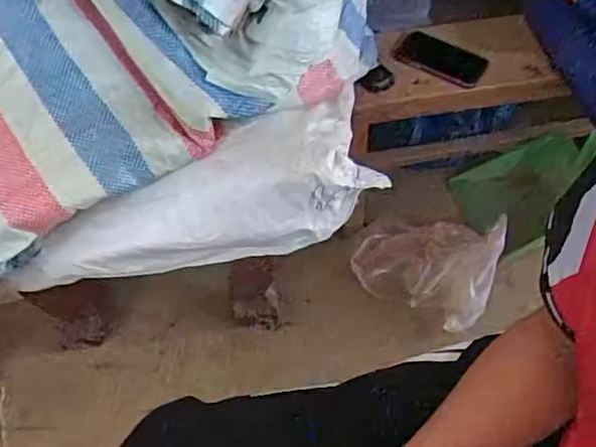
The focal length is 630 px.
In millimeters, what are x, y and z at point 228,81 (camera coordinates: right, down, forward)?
(-89, -181, 798)

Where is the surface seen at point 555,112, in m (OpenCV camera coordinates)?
(0.621, -0.269, 1.519)

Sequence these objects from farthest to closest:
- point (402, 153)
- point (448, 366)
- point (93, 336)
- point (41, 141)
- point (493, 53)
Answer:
1. point (402, 153)
2. point (93, 336)
3. point (493, 53)
4. point (41, 141)
5. point (448, 366)

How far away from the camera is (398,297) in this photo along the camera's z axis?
133.0cm

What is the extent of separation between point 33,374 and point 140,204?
23.62 inches

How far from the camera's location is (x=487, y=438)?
1.678ft

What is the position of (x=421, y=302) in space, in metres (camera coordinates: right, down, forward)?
(0.258, 0.165, 1.317)

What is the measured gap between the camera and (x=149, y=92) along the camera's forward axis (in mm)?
829

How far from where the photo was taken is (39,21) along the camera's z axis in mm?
881

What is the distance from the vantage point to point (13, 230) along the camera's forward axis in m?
0.783

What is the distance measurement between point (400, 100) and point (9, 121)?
24.95 inches

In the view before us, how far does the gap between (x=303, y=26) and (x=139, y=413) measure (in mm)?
848

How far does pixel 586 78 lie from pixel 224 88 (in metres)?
0.844

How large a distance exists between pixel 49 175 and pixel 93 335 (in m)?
0.579

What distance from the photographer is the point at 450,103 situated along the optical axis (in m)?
1.136

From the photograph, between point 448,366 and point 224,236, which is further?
point 224,236

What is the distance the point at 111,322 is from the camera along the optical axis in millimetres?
1289

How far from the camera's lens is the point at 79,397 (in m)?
1.250

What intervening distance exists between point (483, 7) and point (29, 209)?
6.336 feet

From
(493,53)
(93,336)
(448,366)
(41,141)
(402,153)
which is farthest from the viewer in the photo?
(402,153)

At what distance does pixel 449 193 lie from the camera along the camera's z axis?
150.4 cm

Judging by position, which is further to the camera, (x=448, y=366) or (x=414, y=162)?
(x=414, y=162)

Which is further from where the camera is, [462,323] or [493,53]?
[462,323]
